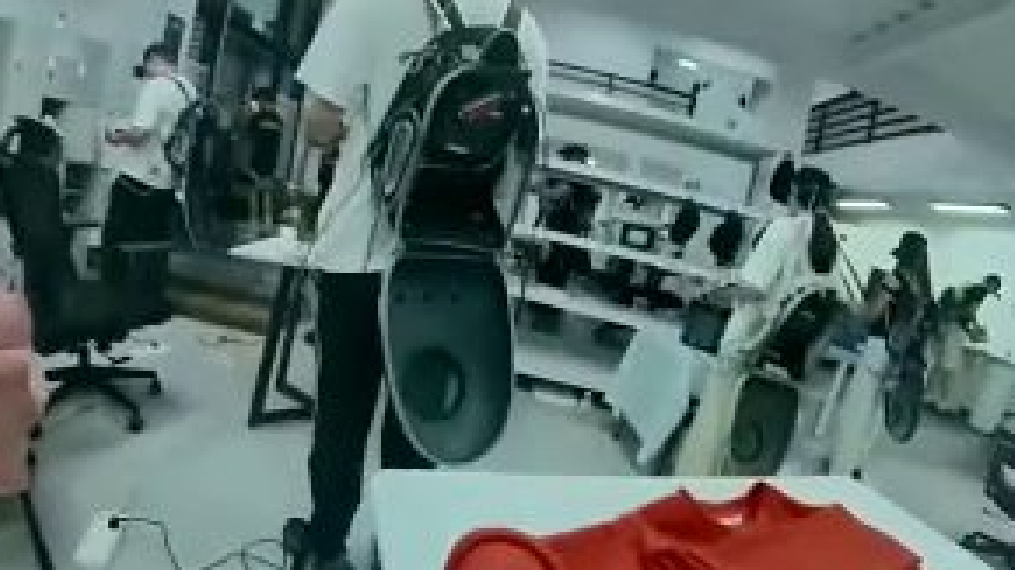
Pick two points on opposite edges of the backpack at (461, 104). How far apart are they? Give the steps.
True span ≈ 44.1 cm
Edges: (435, 242), (476, 26)
Span in the image = √((476 - 435)² + (242 - 26)²) = 220 px
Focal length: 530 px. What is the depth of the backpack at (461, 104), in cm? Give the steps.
Distance from the camera = focal length · true span / span in the image = 530 · 44.1 / 220 = 106.2 cm
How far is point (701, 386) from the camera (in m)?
2.235
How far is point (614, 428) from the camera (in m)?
3.072
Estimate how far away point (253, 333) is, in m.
3.243
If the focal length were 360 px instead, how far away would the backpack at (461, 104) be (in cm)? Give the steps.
Distance from the camera = focal length · true span / span in the image = 360 · 44.1 / 220 = 72.2 cm
